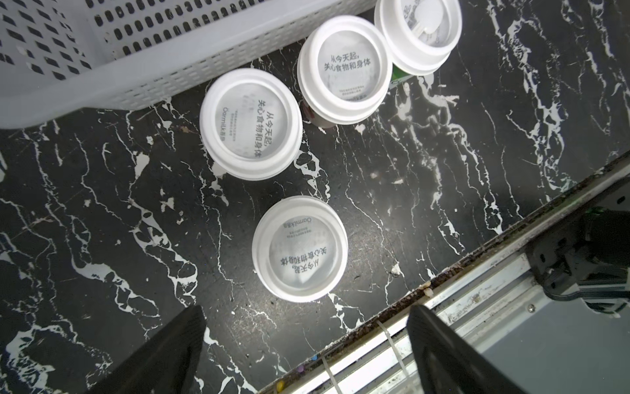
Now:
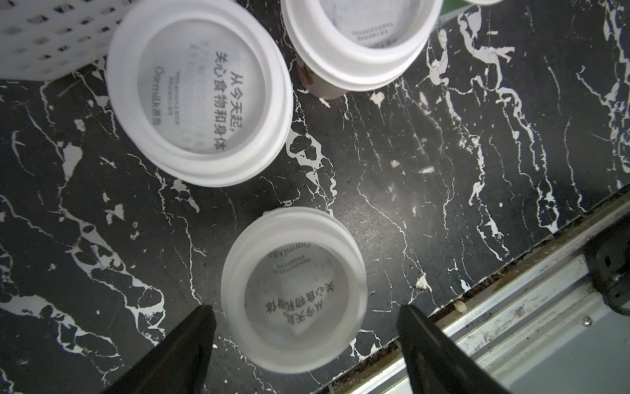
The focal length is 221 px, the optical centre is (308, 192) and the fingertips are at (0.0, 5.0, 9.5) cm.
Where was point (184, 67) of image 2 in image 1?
[240, 108]
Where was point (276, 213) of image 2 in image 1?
[289, 198]
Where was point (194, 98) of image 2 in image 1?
[244, 126]
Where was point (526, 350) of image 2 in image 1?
[483, 331]
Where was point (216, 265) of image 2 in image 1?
[238, 246]
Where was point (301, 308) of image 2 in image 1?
[304, 262]
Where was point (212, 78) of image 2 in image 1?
[256, 115]
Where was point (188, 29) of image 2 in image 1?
[244, 87]
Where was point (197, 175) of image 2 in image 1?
[242, 171]
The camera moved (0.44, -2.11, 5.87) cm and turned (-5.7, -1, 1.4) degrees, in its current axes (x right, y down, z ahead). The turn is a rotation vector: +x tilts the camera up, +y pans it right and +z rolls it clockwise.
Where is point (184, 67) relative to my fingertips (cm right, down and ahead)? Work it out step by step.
Match in image 1: (240, 108)
Lens distortion: small
Without the rotation = (240, 108) rotated by (5.7, 1, -1.4) degrees = (239, 84)
Disparity in x = 239 − 184 = 55 px
Pixels from centre = 239 − 308 = -69 px
Depth = (focal length × move right − pixels from centre × move ahead) ÷ disparity = (221 × 0.44 − (-69) × 5.87) ÷ 55 = (97.24 − (-405.03)) ÷ 55 = 502.27 ÷ 55 = 9.1 cm
Right of the camera ≈ -5.1 cm
Down from the camera ≈ -4.8 cm
From the fingertips = (right, down, depth) − fingertips = (-5.1, -4.8, 9.1) − (0.0, 5.0, 9.5) = (-5.1, -9.8, -0.4) cm
Between the fingers? no
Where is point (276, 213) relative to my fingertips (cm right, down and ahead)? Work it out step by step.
Match in image 1: (289, 198)
Lens distortion: small
Without the rotation = (289, 198) rotated by (5.7, 1, -1.4) degrees = (293, 176)
Disparity in y = 176 − 213 = -37 px
Pixels from centre = 176 − 192 = -16 px
Depth = (focal length × move down − pixels from centre × move ahead) ÷ disparity = (221 × (-2.11) − (-16) × 5.87) ÷ (-37) = (-466.31 − (-93.92)) ÷ (-37) = -372.39 ÷ (-37) = 10.1 cm
Right of the camera = (x − centre x) × depth ÷ focal length = (276 − 308) × 10.1 ÷ 221 = -1.5 cm
Down from the camera = (y − centre y) × depth ÷ focal length = (213 − 192) × 10.1 ÷ 221 = 1.0 cm
From the fingertips = (right, down, depth) − fingertips = (-1.5, 1.0, 10.1) − (0.0, 5.0, 9.5) = (-1.5, -4.0, 0.6) cm
Between the fingers? no
